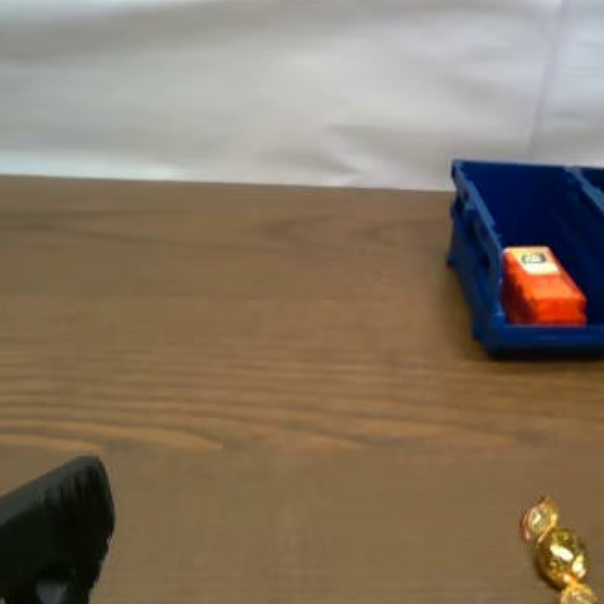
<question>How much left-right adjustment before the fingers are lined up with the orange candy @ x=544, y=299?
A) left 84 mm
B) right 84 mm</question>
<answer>B</answer>
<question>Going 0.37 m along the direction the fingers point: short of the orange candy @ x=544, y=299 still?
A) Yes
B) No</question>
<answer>B</answer>
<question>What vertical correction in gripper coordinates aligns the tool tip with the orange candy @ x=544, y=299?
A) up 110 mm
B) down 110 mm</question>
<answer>B</answer>
